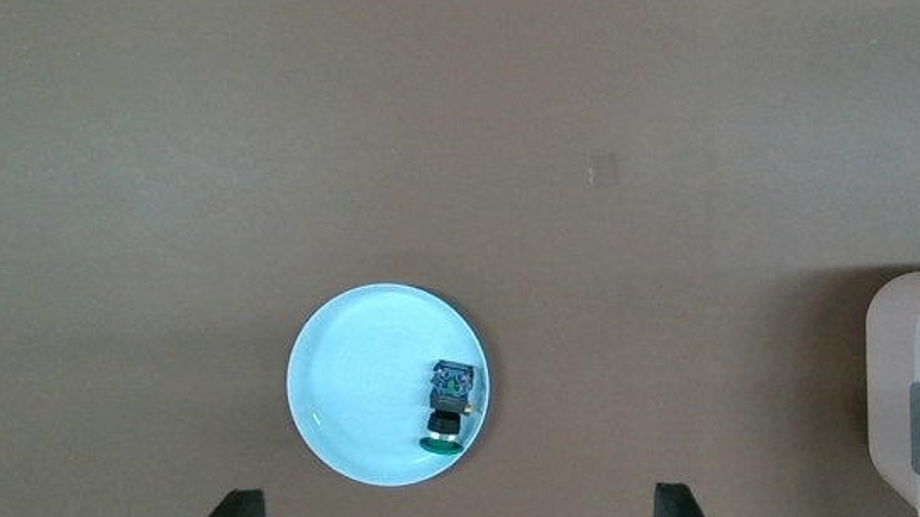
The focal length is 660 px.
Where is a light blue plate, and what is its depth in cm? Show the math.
Location: (353, 373)
Edges: (287, 384), (490, 384)
Apparent span = 490 - 287 = 203 px
Actual span ≈ 18.6 cm
Distance from the camera = focal length · actual span / apparent span = 660 · 18.6 / 203 = 60.5 cm
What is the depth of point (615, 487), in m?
0.603
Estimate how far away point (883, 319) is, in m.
0.535
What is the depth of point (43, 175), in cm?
61.9
